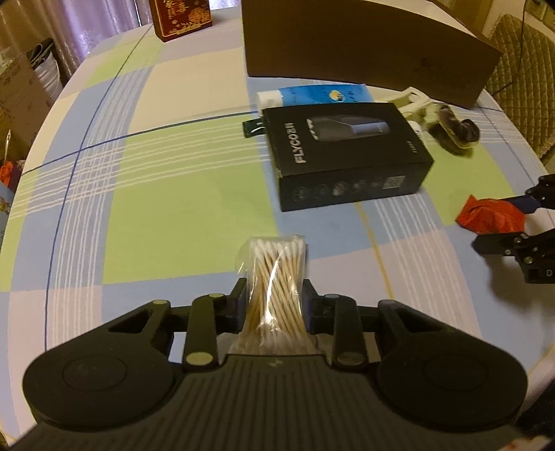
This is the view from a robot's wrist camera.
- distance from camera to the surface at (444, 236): 19.2cm
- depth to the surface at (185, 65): 32.0cm
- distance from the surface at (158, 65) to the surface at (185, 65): 5.5cm
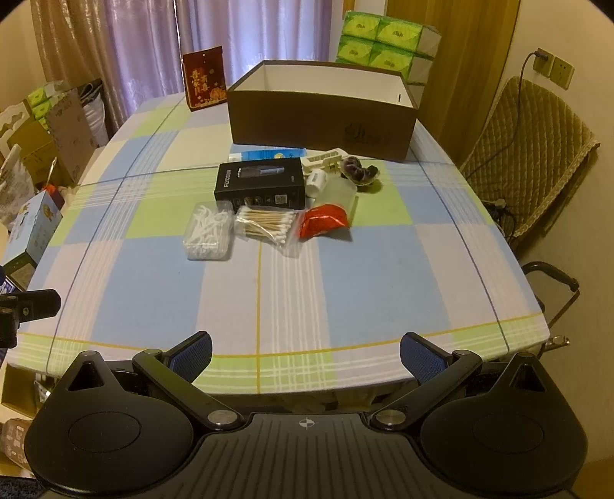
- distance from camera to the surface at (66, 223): 39.7cm
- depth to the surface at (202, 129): 57.6cm
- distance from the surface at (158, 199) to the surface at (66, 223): 20.6cm
